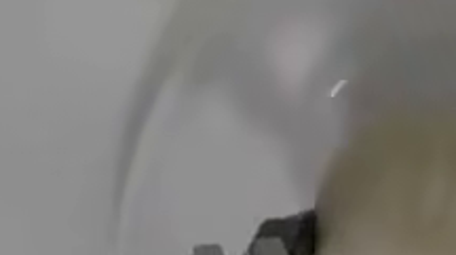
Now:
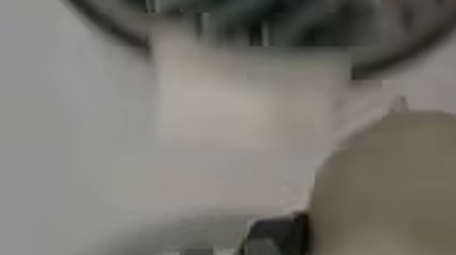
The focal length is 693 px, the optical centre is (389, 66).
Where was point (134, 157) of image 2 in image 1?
out of view
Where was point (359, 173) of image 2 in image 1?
moved
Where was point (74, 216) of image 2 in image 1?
out of view
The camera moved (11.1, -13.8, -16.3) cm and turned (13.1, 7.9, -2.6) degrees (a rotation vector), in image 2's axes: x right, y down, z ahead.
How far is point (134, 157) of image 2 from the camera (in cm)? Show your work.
Match in image 1: out of view, so can't triangulate
Depth by eye ≈ 46.7 cm
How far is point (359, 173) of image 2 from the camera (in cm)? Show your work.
Match in image 1: it moved, so can't triangulate
Depth by eye ≈ 22.1 cm
